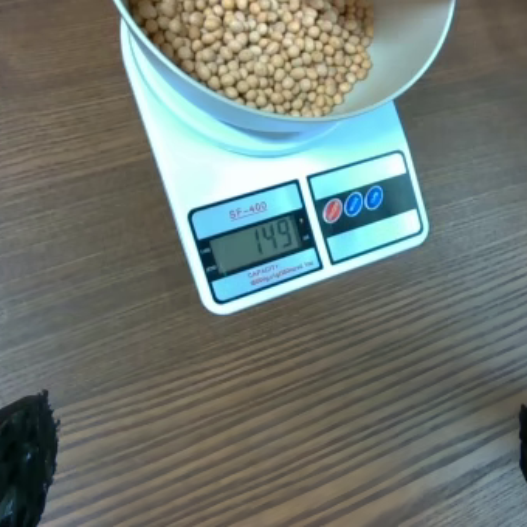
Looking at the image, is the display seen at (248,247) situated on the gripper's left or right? left
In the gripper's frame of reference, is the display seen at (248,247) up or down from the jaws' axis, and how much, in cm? down: 5.4 centimetres
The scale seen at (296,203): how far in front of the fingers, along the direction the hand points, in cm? 20.8 centimetres
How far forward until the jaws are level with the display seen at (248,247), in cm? 18.9 centimetres
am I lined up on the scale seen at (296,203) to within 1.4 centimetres no
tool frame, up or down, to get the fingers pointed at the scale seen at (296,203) down
